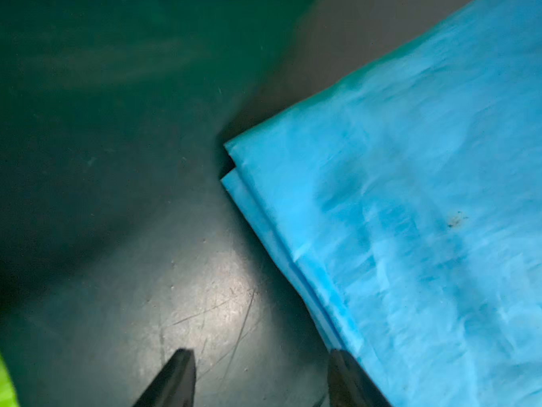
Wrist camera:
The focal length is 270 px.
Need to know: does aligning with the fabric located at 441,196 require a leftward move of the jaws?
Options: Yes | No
No
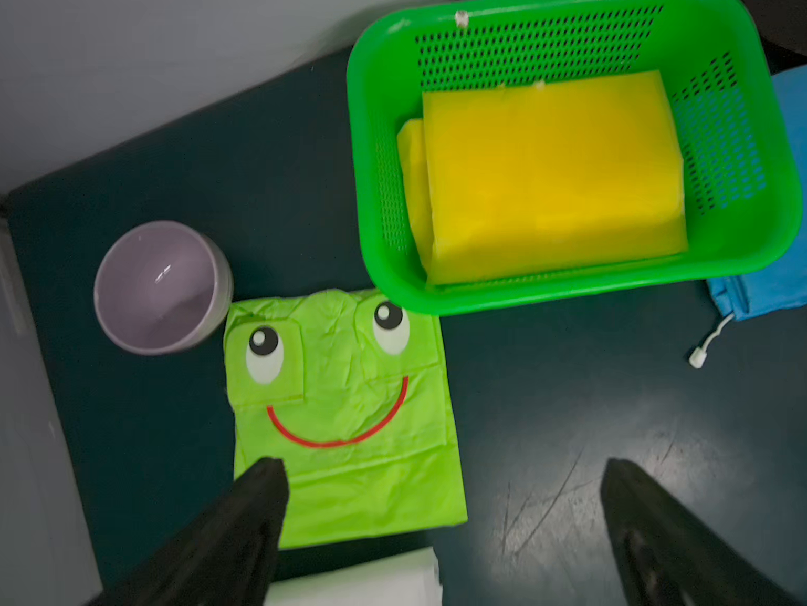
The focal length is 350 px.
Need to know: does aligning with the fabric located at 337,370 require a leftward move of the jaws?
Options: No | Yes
Yes
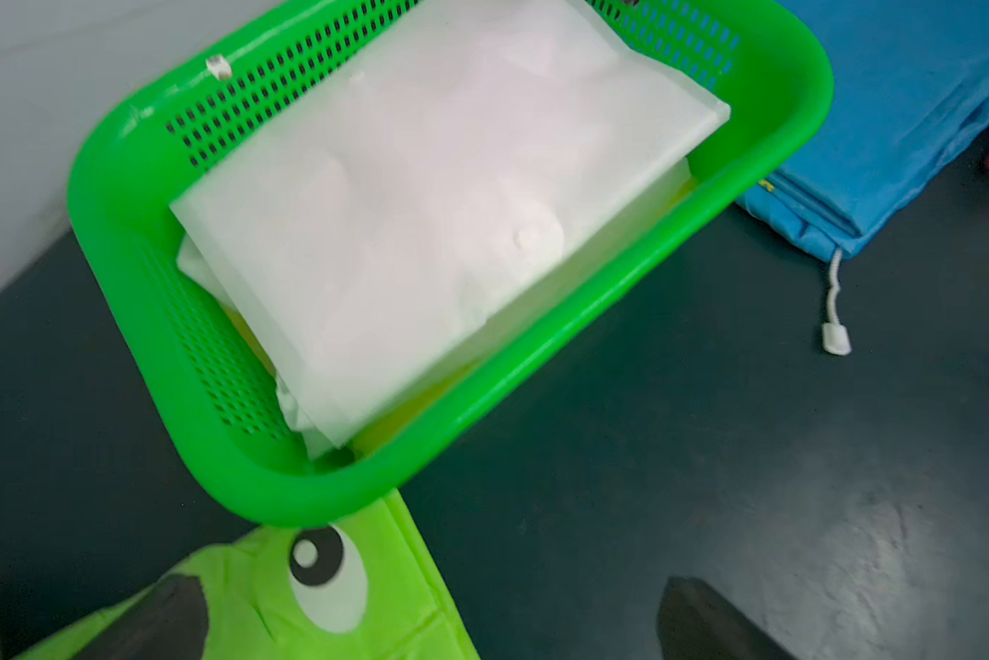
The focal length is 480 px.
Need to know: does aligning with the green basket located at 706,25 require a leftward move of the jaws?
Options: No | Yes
No
